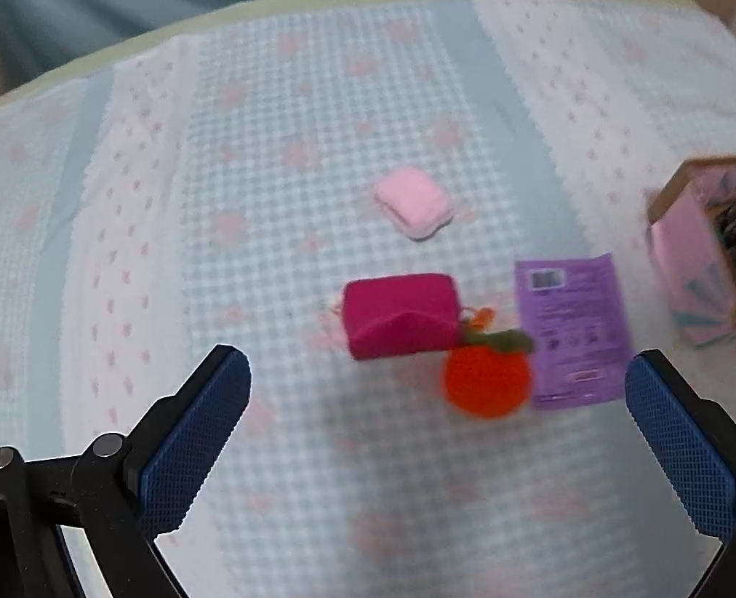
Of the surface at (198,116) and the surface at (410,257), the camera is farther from the surface at (198,116).
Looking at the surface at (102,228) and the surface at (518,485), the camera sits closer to the surface at (518,485).
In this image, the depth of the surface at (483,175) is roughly 442 mm.
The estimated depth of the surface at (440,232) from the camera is 422 mm.
